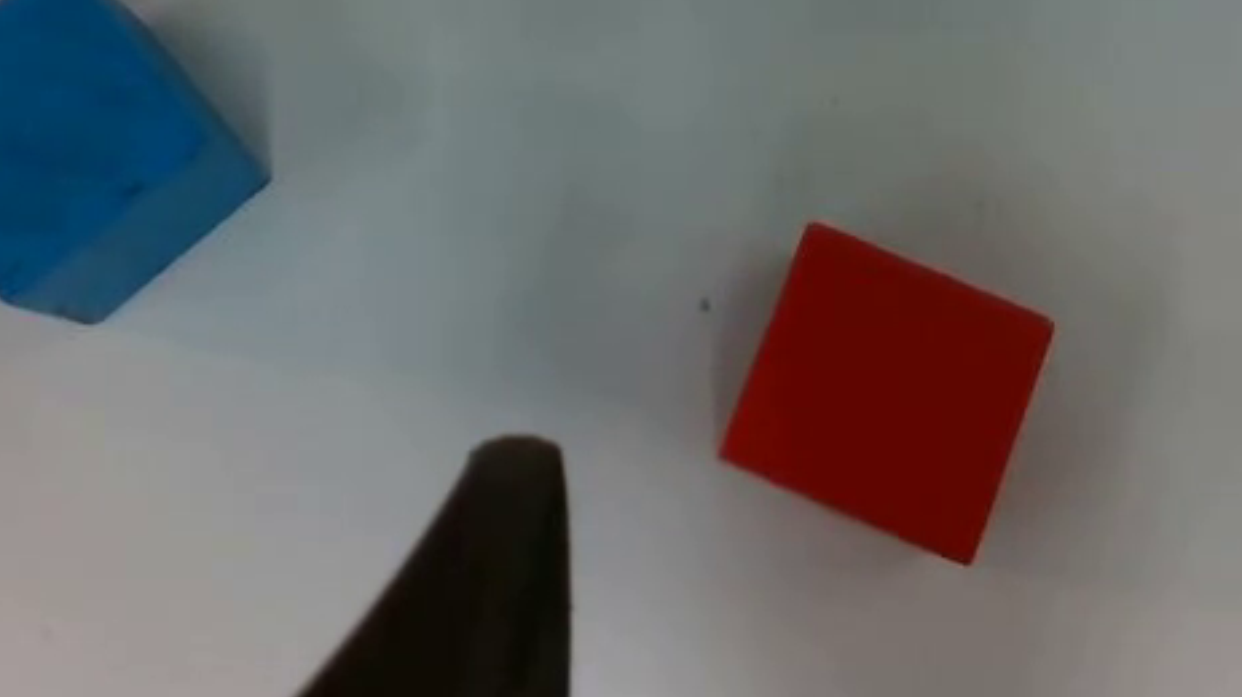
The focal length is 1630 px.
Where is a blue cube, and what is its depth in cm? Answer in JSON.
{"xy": [46, 132], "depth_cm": 31.3}
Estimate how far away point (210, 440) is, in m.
0.35
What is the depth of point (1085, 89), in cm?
35.7
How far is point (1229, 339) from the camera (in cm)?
34.3
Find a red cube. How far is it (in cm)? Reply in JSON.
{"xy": [883, 406], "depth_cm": 29.1}
